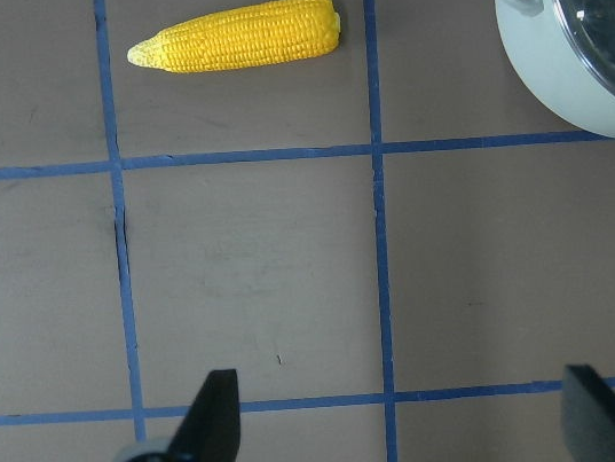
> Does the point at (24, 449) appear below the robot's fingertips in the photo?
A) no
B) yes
B
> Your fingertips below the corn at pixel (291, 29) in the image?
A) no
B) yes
B
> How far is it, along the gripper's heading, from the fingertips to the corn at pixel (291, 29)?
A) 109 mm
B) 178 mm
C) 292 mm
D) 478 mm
C
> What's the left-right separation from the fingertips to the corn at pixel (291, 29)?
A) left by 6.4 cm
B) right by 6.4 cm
A
